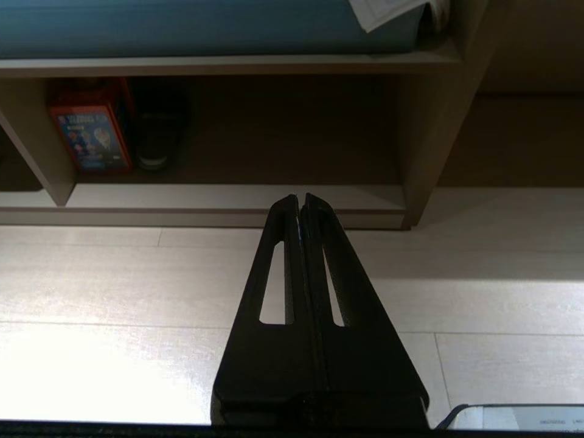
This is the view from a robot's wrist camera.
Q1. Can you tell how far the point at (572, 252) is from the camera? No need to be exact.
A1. About 92 cm from the camera.

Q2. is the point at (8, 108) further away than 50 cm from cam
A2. Yep.

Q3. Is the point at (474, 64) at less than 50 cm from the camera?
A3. Nope.

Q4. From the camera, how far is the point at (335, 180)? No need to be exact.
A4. About 94 cm.

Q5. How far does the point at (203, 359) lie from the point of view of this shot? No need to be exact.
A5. Close to 75 cm.

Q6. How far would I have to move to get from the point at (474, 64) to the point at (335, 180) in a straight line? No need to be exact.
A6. Roughly 39 cm.

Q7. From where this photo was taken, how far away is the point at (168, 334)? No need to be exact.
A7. Maybe 78 cm.

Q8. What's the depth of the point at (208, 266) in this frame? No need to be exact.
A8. 88 cm.

